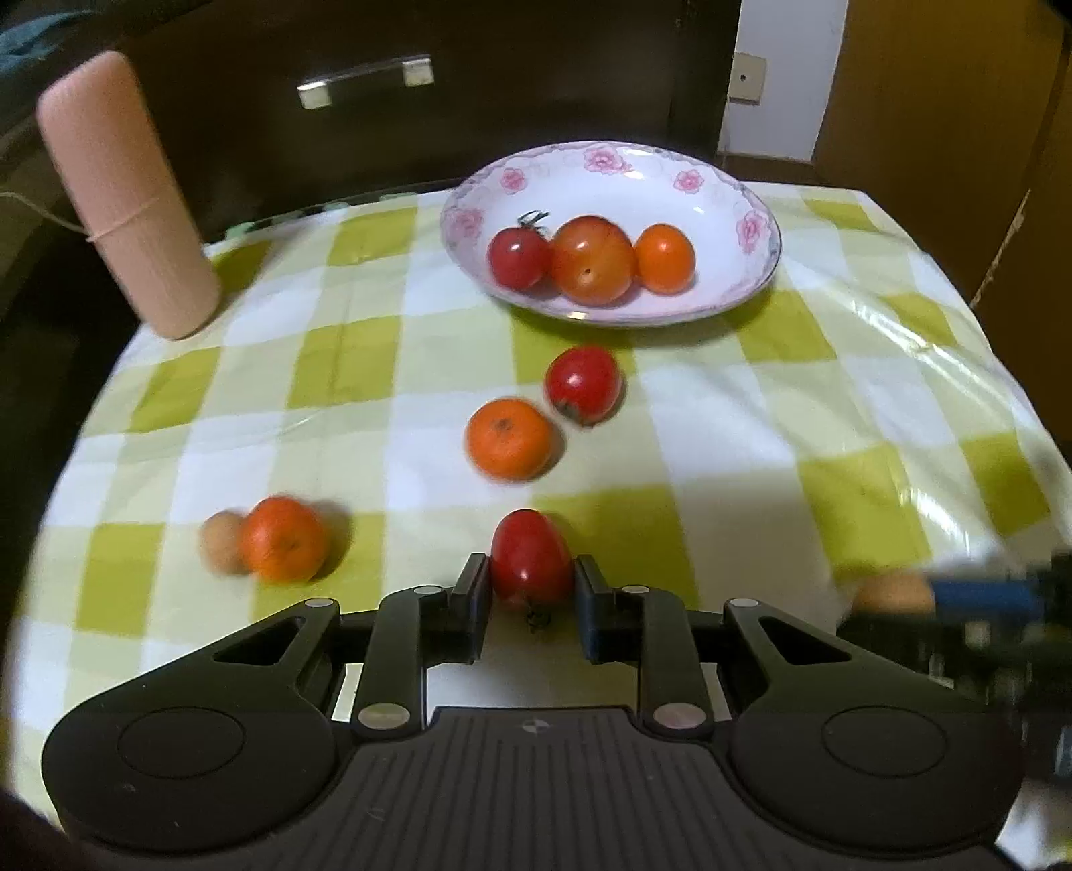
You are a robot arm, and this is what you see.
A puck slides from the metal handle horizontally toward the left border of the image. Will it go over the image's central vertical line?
no
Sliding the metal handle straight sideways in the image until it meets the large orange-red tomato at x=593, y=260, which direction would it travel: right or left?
right
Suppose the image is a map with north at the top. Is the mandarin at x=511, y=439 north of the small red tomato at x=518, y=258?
no
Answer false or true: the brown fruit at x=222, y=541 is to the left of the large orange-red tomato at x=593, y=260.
true
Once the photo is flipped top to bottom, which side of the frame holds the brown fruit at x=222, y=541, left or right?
left
